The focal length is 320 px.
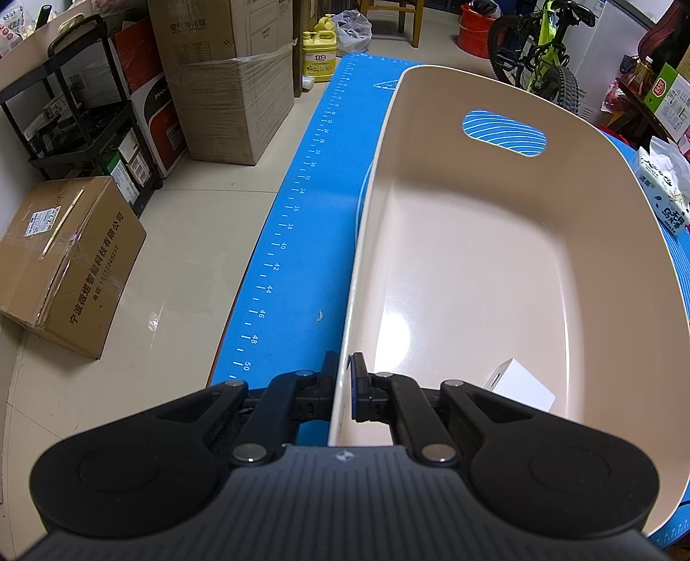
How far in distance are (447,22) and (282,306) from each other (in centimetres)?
291.1

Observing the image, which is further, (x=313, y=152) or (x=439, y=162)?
(x=313, y=152)

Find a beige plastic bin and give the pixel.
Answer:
(495, 268)

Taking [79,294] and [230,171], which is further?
[230,171]

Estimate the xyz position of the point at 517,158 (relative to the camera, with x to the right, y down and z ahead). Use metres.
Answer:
(0.157, -0.114, 0.251)

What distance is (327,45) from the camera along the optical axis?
42.28 inches

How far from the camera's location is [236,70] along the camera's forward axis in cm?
64.4

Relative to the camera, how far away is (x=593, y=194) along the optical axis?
0.22 metres

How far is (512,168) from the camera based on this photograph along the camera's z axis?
0.26 m

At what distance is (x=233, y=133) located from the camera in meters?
0.84

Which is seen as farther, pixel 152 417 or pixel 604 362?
pixel 604 362

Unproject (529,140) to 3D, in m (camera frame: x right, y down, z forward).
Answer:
(0.256, -0.196, 0.365)

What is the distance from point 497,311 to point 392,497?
0.738 feet

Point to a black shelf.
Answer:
(86, 112)

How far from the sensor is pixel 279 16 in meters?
0.69

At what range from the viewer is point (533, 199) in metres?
0.28

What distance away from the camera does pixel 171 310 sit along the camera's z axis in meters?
0.71

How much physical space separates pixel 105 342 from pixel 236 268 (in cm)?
41.3

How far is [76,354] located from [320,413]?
0.90 meters

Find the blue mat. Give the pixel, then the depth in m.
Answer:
(301,241), 0.261 m

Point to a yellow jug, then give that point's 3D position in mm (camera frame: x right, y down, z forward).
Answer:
[319, 56], at (-114, -942, 1109)

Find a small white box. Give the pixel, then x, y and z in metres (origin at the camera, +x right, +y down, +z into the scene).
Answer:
[523,386], at (0.120, 0.071, 0.186)
